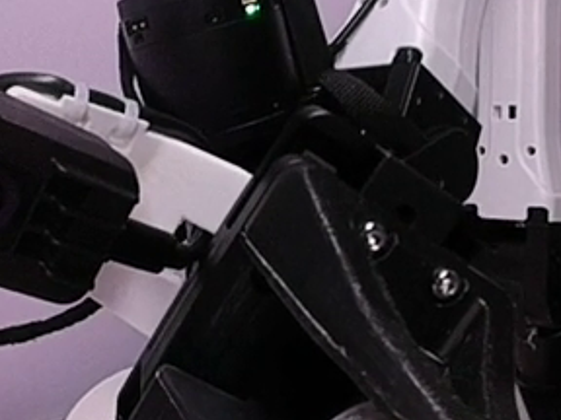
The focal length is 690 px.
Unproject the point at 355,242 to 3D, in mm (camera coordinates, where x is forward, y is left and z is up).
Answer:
(129, -14, -6)

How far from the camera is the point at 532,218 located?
0.38 metres

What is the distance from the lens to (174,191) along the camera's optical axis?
6.73 inches

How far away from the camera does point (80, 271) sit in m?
0.14

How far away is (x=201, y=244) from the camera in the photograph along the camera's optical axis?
17.2 cm

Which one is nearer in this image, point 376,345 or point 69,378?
point 376,345

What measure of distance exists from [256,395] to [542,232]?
272mm

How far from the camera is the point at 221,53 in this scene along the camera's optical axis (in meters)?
0.22

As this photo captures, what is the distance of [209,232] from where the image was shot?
0.574ft

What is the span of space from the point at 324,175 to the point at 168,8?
0.10 m

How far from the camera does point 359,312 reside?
11.3 cm

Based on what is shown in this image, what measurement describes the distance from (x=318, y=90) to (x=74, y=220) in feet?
0.38

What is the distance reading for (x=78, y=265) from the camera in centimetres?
14.3

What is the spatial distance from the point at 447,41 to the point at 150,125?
0.18 meters

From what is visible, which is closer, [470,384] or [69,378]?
[470,384]

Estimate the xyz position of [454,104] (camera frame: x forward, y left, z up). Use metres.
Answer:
(0.281, -0.072, 0.045)

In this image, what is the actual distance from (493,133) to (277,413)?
28.5 centimetres

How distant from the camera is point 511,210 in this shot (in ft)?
1.29

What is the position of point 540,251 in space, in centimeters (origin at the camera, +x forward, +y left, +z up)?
(38.2, -15.1, -2.4)

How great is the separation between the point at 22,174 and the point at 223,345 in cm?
6.0
